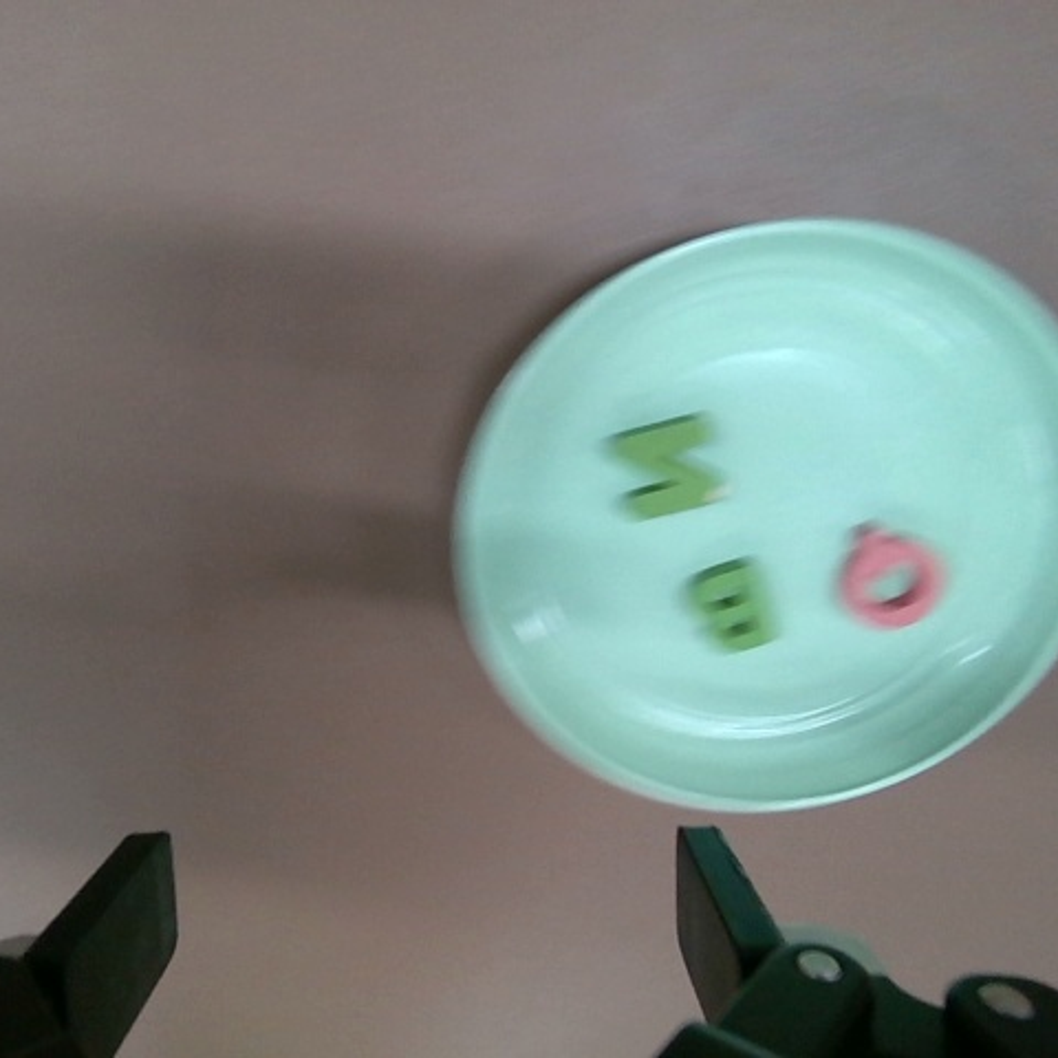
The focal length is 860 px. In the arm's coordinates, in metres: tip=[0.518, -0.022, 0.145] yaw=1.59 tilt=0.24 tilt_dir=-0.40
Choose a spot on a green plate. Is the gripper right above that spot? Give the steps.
Green plate: at (787, 508)
Spot straight below the gripper: (482, 586)
Error right in the picture ≈ 0.100 m
Error up in the picture ≈ 0.024 m
Picture right, in the arm's axes = (cos(yaw), sin(yaw)) = (cos(1.59), sin(1.59)) = (-0.019, 1.000)
Picture up, in the arm's axes = (-sin(yaw), cos(yaw)) = (-1.000, -0.019)
Move = error right * picture right + error up * picture up = 0.100 * (-0.019, 1.000) + 0.024 * (-1.000, -0.019) = (-0.026, 0.100) m
New position = tip + move = (0.518, -0.022) + (-0.026, 0.100) = (0.492, 0.078) m
Distance to move = sqrt((-0.026)^2 + 0.100^2) = 0.103 m
Lined up (within 0.02 m)? 0.103 >= 0.02, so no
